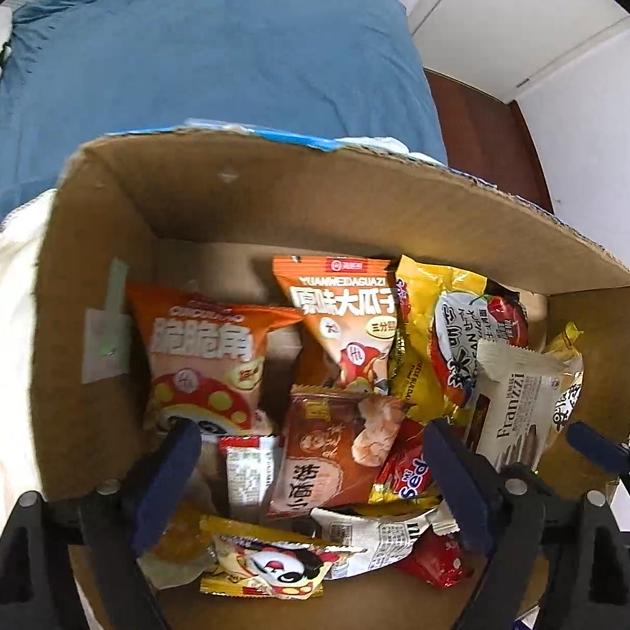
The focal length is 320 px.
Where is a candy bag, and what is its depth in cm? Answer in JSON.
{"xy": [343, 297], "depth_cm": 16.0}
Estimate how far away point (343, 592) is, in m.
0.175
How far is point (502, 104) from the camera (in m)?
1.334
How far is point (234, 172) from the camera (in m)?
0.094
